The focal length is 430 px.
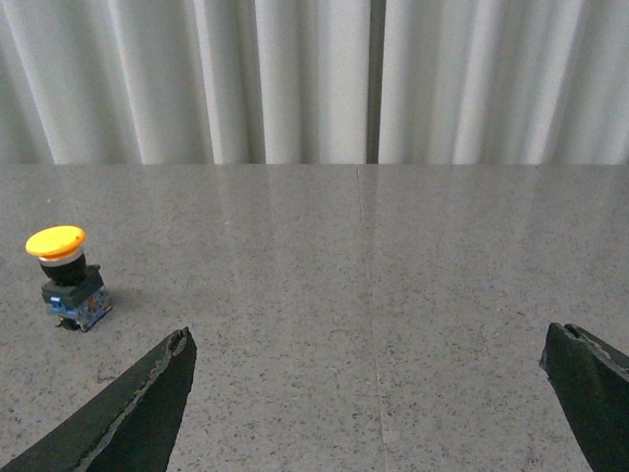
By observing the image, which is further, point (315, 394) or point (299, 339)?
point (299, 339)

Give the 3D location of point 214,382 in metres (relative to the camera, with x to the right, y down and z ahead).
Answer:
(-0.069, 0.101, 0.295)

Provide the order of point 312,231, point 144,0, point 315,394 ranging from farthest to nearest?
point 144,0
point 312,231
point 315,394

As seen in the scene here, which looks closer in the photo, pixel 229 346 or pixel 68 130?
pixel 229 346

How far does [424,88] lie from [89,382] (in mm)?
576

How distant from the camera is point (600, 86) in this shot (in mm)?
637

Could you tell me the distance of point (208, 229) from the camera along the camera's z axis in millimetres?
489

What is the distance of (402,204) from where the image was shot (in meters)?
0.541

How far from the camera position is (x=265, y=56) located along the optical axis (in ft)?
2.060

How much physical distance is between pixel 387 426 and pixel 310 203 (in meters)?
0.329

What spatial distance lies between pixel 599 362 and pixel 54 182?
0.692 m

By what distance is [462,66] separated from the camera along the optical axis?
0.624 metres

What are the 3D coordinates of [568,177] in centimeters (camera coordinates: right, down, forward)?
(36.7, -8.5, 61.3)

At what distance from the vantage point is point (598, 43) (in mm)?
609

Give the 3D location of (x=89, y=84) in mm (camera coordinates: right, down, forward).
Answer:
(-350, -236, 675)

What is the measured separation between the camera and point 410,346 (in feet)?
1.058

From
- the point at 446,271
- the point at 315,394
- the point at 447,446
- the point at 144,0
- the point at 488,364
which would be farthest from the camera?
the point at 144,0

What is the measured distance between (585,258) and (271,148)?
465mm

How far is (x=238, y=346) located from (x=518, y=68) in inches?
22.69

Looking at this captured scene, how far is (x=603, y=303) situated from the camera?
0.365 metres

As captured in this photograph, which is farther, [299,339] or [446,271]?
[446,271]

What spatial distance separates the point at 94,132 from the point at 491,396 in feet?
2.279

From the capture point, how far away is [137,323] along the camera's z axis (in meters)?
0.349
